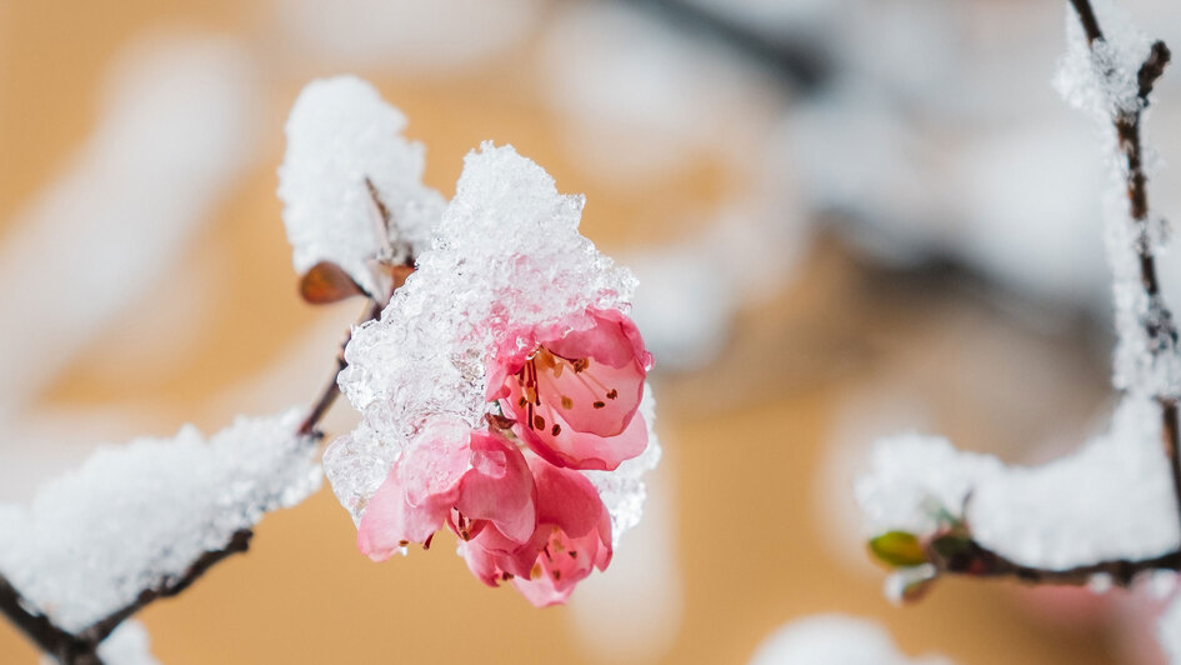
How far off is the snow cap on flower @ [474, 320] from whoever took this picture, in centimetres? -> 18.2 centimetres.
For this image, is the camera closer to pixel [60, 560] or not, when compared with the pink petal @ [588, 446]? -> No.
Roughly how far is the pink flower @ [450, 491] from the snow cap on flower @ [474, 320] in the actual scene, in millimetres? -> 25 millimetres.
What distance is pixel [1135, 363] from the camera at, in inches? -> 9.1 inches.
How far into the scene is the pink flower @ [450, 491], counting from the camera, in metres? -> 0.178 metres.
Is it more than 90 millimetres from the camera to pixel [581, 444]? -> Yes.
